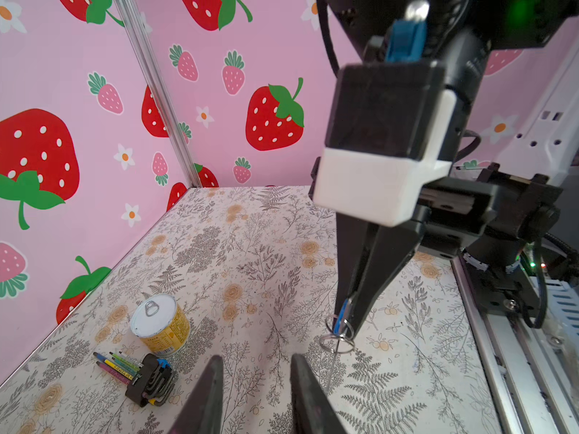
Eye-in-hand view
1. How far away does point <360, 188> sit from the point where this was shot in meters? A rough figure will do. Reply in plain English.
Maybe 0.08 m.
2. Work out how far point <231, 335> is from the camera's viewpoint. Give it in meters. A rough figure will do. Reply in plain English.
Estimated at 0.38 m.
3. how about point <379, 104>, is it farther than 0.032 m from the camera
yes
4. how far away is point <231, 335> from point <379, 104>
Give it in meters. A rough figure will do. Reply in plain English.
Around 0.39 m, point to point.
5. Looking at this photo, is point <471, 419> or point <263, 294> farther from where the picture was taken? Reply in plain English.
Point <263, 294> is the farther one.
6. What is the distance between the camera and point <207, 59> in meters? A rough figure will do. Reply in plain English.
It's 0.65 m away.
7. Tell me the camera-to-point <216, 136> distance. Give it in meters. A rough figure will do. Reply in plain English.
Point <216, 136> sits about 0.77 m away.
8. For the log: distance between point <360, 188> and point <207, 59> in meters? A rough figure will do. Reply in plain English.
Approximately 0.72 m.
